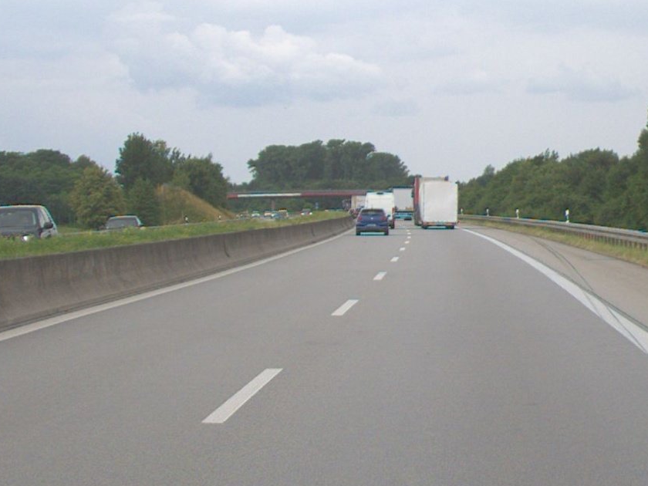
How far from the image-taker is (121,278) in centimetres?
4276

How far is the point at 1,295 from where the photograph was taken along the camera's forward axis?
3235 cm

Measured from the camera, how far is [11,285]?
108ft

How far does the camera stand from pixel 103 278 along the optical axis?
40810 millimetres

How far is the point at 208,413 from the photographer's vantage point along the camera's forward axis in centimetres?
1939

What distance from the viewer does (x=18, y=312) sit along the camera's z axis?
32752 mm
